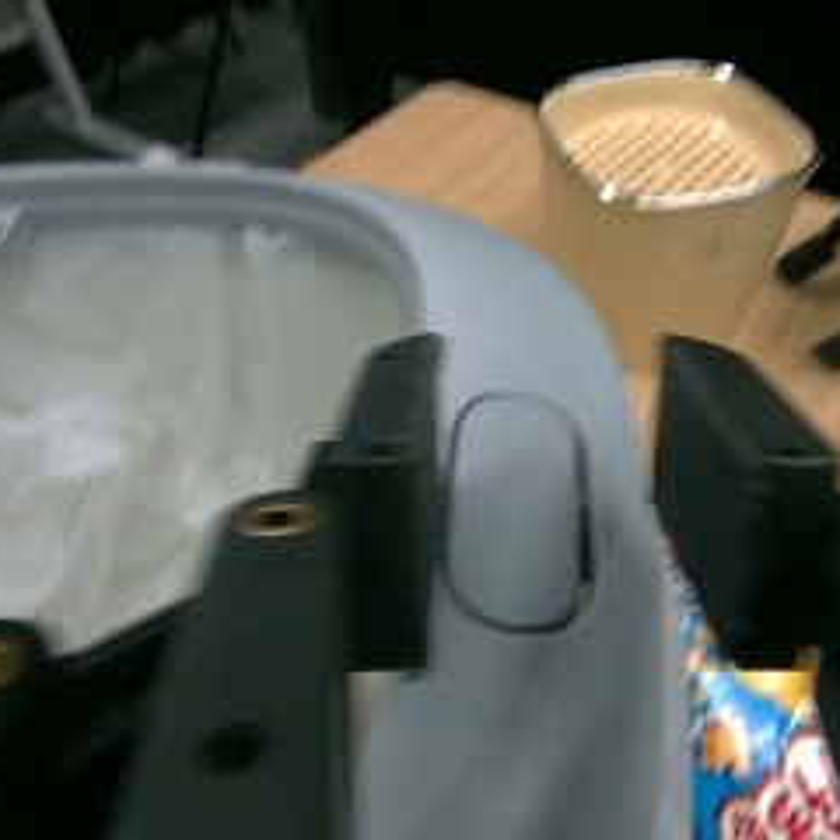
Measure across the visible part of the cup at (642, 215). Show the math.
True span ≈ 13.4 cm
Edge pixels: (544, 213), (789, 220)
Apparent span = sqrt((789 - 544)^2 + (220 - 213)^2) = 245 px
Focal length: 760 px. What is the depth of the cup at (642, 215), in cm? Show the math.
Distance from the camera = focal length * true span / apparent span = 760 * 13.4 / 245 = 41.6 cm
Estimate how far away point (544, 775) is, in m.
0.089
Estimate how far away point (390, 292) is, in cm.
16.6
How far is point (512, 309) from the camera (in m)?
0.141
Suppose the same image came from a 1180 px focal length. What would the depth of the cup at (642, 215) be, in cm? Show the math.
Distance from the camera = focal length * true span / apparent span = 1180 * 13.4 / 245 = 64.5 cm
